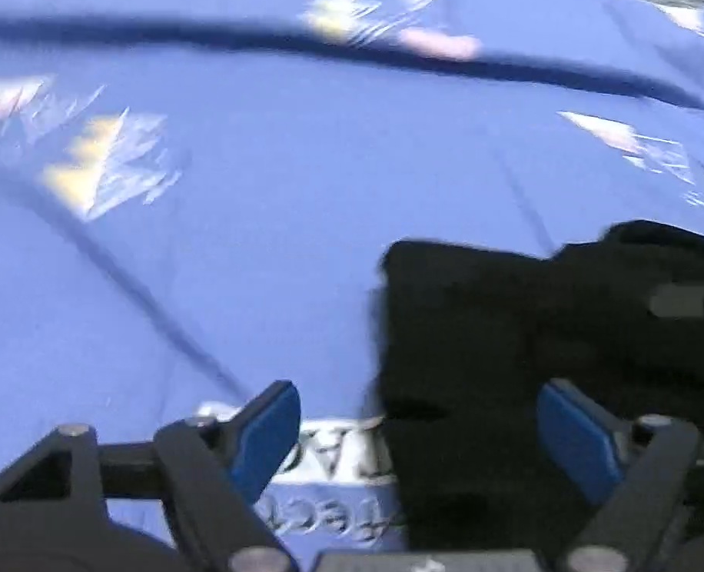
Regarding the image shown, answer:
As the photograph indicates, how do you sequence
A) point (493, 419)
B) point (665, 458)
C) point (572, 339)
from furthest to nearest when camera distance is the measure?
point (572, 339), point (493, 419), point (665, 458)

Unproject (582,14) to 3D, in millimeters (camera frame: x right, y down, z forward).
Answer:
(290, -351, 633)

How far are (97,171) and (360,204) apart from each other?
7.54 inches

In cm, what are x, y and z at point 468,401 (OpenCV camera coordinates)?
(5.2, 5.3, 25.4)

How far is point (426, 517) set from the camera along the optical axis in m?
0.20

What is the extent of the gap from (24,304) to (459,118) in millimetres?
406

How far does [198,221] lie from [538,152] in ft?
1.01

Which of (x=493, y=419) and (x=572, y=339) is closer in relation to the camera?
(x=493, y=419)

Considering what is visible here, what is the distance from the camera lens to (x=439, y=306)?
0.30 metres

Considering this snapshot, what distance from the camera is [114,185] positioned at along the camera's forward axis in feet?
1.19

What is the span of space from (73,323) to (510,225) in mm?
299

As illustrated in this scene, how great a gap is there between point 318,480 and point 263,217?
186 millimetres

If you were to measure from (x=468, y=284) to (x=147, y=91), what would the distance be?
0.35 metres

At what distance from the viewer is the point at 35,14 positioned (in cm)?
51.8

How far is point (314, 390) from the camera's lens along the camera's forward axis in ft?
0.92

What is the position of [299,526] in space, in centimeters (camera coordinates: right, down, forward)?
(-2.5, 10.2, 22.9)

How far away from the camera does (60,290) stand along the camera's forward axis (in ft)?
0.96

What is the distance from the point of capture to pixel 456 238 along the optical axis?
0.39m

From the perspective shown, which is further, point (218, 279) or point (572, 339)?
point (218, 279)

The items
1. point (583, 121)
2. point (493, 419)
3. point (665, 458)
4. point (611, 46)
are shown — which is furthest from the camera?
point (611, 46)

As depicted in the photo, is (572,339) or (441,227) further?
(441,227)

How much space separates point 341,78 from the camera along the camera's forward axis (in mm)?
540

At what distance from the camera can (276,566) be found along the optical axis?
0.204 feet
